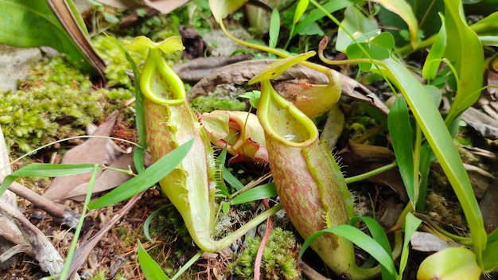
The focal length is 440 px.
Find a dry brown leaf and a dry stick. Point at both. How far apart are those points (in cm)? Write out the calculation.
Dry brown leaf: at (281, 80), depth ≈ 29.2 cm
Dry stick: at (97, 237), depth ≈ 23.4 cm
Difference across the image ≈ 13.6 cm
Depth difference = 29.2 - 23.4 = 5.8 cm
Distance = √(difference across the image² + depth difference²) = √(13.6² + 5.8²) = 14.8 cm
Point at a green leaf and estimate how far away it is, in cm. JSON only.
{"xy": [440, 146], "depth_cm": 21.4}
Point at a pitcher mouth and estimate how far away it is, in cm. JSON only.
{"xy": [284, 119], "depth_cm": 25.2}
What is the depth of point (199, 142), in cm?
24.3
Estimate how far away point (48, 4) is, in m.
0.293
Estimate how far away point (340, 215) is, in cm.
23.9
